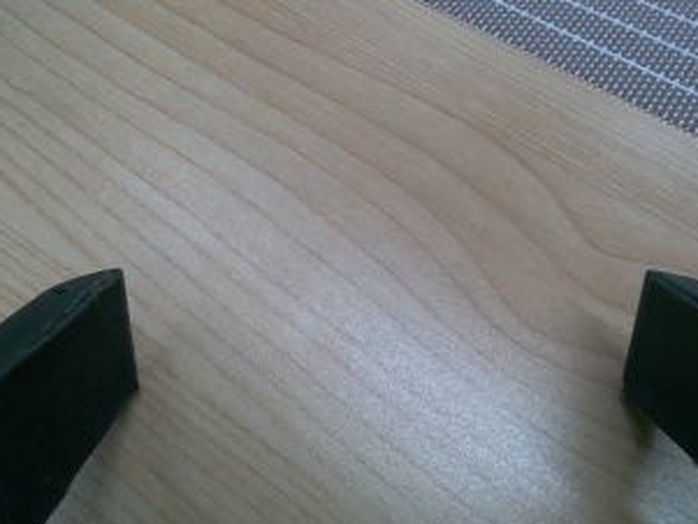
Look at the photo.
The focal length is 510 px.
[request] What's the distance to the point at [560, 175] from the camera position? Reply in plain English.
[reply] The depth of the point at [560, 175] is 119 mm.
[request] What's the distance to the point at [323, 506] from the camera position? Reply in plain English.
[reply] The depth of the point at [323, 506] is 87 mm.
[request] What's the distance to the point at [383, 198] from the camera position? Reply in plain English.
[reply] The depth of the point at [383, 198] is 115 mm.
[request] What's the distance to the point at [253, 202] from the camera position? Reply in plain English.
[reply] The depth of the point at [253, 202] is 113 mm.
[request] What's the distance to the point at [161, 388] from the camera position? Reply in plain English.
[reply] The depth of the point at [161, 388] is 94 mm.
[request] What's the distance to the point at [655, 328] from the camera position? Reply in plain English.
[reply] The depth of the point at [655, 328] is 79 mm.
